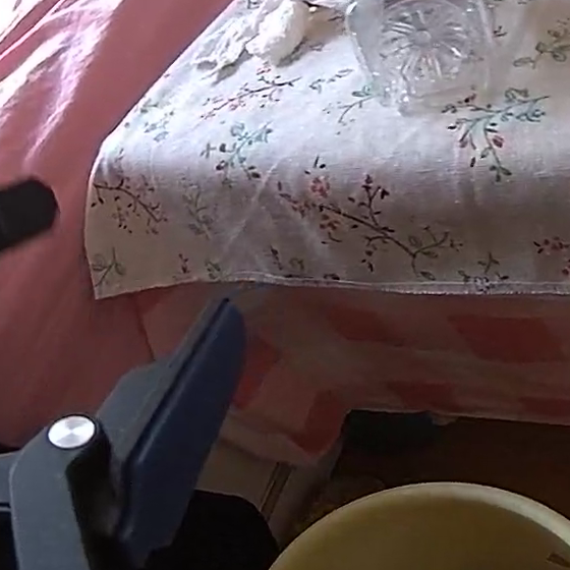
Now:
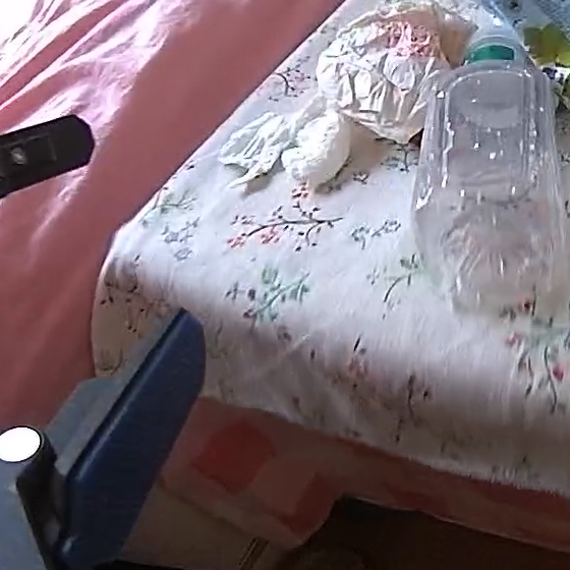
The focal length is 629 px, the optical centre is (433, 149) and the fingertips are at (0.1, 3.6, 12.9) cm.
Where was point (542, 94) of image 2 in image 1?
out of view
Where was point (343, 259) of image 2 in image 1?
[302, 103]
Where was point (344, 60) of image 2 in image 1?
out of view
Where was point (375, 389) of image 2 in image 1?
[339, 205]
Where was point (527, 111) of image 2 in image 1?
out of view
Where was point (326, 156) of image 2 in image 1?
[283, 34]
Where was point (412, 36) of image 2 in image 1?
out of view
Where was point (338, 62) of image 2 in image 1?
out of view
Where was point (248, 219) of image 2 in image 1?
[218, 98]
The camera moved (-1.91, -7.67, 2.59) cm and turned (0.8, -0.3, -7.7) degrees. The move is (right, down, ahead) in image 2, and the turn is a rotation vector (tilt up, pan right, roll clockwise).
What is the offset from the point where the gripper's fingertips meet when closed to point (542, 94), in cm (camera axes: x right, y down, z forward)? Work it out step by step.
Match in image 1: out of view, so can't triangulate
Depth by eye: about 26.7 cm
Right of the camera = (x - centre x) * depth / focal length = (542 - 433) * 26.7 / 629 = 4.6 cm
Down from the camera = (y - centre y) * depth / focal length = (94 - 149) * 26.7 / 629 = -2.3 cm
Offset = (right, down, depth) - fingertips = (4.6, -2.3, 26.7) - (0.1, 3.6, 12.9) = (4.5, -5.9, 13.8) cm
If I closed now, would that point be between the fingertips? no
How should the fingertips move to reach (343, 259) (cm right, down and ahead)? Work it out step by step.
Match in image 1: (302, 103)
Lens distortion: small
Without the rotation = (302, 103) rotated by (-0.8, 0.3, 7.7) degrees = (312, 95)
Shift in y = 95 - 259 = -164 px
Pixels from centre = 95 - 149 = -54 px
Depth = (focal length * move down - pixels from centre * move ahead) / shift = (629 * (-7.67) - (-54) * 2.59) / (-164) = (-4824.43 - (-139.86)) / (-164) = -4684.57 / (-164) = 28.6 cm
Right of the camera: about -4.2 cm
Down from the camera: about 5.1 cm
Offset = (right, down, depth) - fingertips = (-4.2, 5.1, 28.6) - (0.1, 3.6, 12.9) = (-4.3, 1.5, 15.7) cm
If I closed now, would that point be between the fingertips? no
